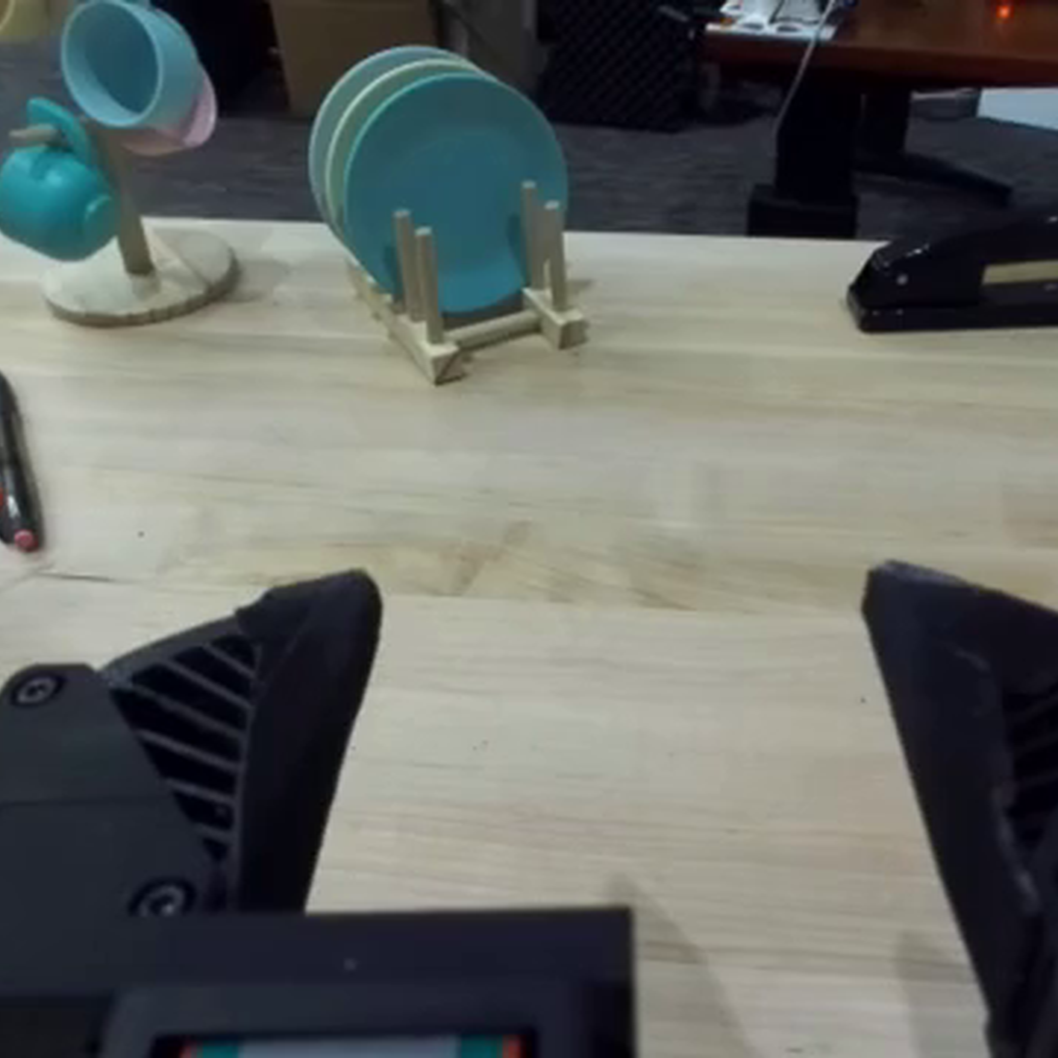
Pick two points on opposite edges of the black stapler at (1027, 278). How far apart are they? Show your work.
Physical span ≈ 5.6 cm
Opposite edges: (1025, 214), (1030, 325)
Span in the image = √((1030 − 1025)² + (325 − 214)²) = 111 px
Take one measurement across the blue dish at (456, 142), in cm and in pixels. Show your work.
Physical span ≈ 9.2 cm
Opposite edges: (357, 138), (522, 229)
Span in the image = √((522 − 357)² + (229 − 138)²) = 188 px
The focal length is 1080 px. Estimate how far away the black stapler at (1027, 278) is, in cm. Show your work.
Distance from the camera = focal length × physical span ÷ span in the image = 1080 × 5.6 ÷ 111 = 54.5 cm
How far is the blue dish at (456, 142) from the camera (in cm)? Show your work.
Distance from the camera = focal length × physical span ÷ span in the image = 1080 × 9.2 ÷ 188 = 52.9 cm
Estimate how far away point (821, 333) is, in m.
0.550
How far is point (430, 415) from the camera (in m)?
0.495
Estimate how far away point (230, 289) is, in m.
0.588
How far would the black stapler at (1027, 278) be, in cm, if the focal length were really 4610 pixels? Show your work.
Distance from the camera = focal length × physical span ÷ span in the image = 4610 × 5.6 ÷ 111 = 232.6 cm
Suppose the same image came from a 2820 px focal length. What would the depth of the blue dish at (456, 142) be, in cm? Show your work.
Distance from the camera = focal length × physical span ÷ span in the image = 2820 × 9.2 ÷ 188 = 138.0 cm
